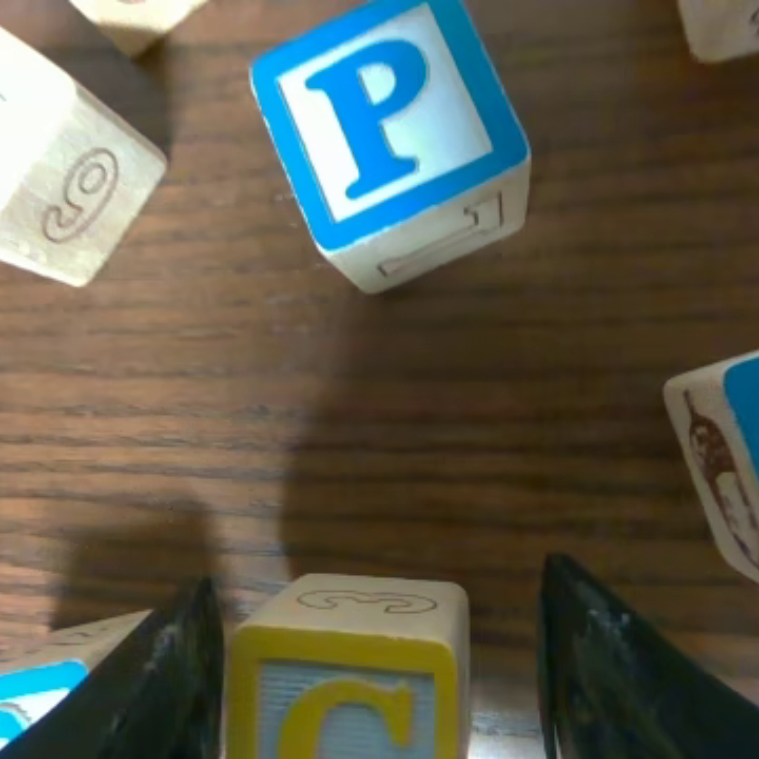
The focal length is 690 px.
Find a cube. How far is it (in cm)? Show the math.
Position in the image: (401, 146)
Opposite edges: (291, 185), (503, 90)
Size in pixels = √((503 - 291)² + (185 - 90)²) = 232 px
Actual size ≈ 3.0 cm
Depth = focal length · actual size / size in pixels = 690 · 3.0 / 232 = 8.9 cm
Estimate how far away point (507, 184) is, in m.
0.090
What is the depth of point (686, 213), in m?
0.109
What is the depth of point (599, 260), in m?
0.111
